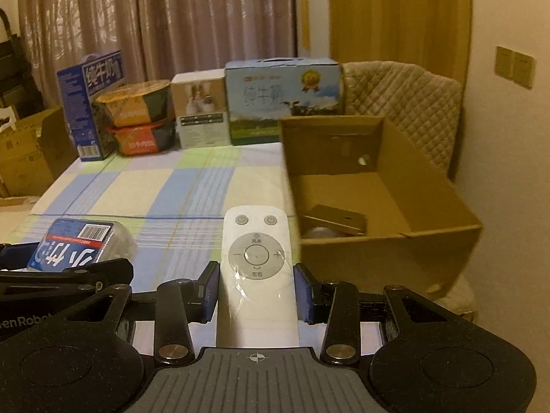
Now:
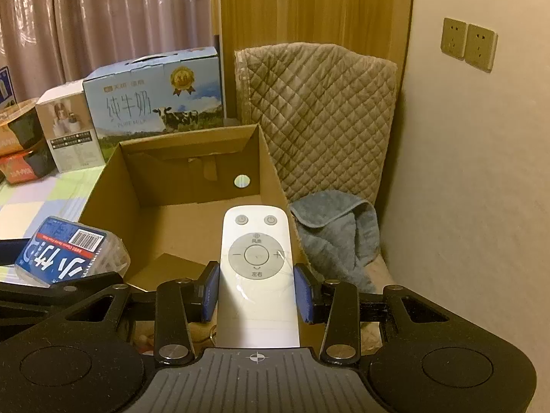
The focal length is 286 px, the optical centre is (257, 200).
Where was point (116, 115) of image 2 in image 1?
[251, 102]
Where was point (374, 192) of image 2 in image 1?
hidden
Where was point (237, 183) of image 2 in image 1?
[360, 161]
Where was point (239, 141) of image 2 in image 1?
[370, 127]
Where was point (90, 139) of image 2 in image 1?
[221, 120]
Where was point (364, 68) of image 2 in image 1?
[437, 85]
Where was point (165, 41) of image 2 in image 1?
[248, 49]
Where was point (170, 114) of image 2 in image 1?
[297, 107]
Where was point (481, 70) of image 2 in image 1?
[524, 87]
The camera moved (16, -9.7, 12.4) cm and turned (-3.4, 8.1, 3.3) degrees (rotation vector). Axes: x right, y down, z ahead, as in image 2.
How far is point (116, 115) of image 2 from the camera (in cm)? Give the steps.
Match in image 1: (251, 102)
Lens distortion: too large to triangulate
Estimated depth ~ 49.8 cm
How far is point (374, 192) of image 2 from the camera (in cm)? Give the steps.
Match in image 1: hidden, so can't triangulate
Estimated depth ~ 79.7 cm
